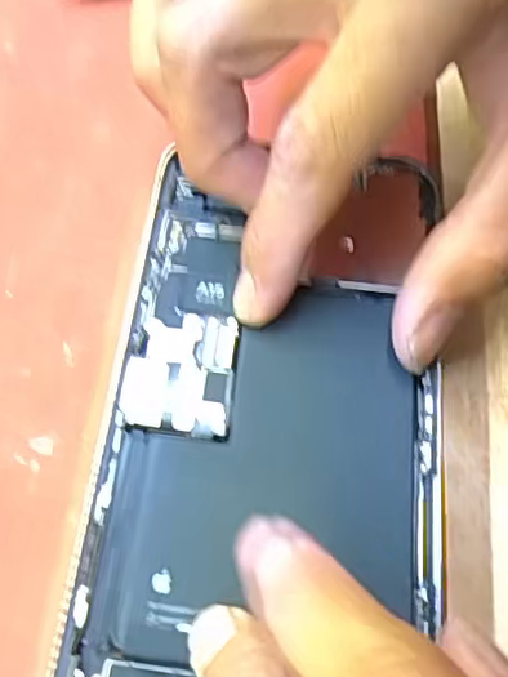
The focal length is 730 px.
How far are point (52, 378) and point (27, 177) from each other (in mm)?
67

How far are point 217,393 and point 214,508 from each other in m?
0.028

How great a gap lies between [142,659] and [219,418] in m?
0.055

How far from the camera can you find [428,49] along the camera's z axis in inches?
5.63

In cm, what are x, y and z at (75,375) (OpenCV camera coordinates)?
(-4.5, 0.9, 18.3)

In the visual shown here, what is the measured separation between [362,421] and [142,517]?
57 mm

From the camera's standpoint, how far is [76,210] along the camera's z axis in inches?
8.12

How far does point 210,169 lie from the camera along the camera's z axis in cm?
16.9

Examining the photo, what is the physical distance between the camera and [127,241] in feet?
0.654

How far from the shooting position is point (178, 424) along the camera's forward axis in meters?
0.173

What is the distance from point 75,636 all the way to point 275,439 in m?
0.061

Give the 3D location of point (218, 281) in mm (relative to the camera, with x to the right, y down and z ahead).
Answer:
(-9, -15, 188)

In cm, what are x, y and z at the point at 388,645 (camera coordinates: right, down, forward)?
(1.8, 4.2, 10.3)

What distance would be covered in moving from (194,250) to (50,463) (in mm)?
66

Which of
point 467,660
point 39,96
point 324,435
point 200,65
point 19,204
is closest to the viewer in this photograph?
point 467,660

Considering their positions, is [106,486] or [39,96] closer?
[106,486]

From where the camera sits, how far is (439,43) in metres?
0.143

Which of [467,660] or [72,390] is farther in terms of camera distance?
[72,390]

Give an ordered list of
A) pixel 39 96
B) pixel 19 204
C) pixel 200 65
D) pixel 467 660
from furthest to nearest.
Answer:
pixel 39 96
pixel 19 204
pixel 200 65
pixel 467 660

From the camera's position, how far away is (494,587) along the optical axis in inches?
6.89

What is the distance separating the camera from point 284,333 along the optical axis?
0.183 metres

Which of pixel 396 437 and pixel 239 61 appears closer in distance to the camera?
pixel 239 61

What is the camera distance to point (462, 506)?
181 millimetres
